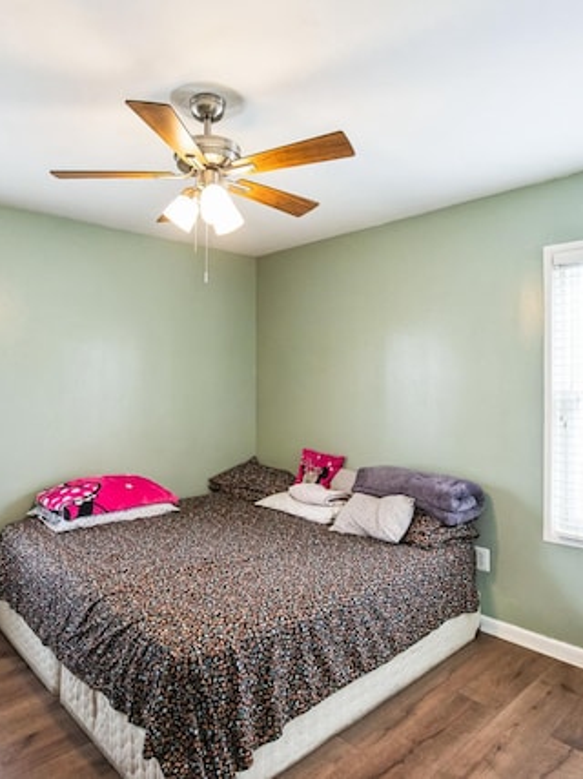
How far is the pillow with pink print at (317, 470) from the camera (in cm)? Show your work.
Endpoints: (300, 457), (344, 467)
Actual size ~ 32.0 cm
Apparent size = sqrt((344 - 300)**2 + (467 - 457)**2) = 45 px
Focal length ~ 540 px
Distance = focal length * actual size / apparent size = 540 * 32.0 / 45 = 384.0 cm
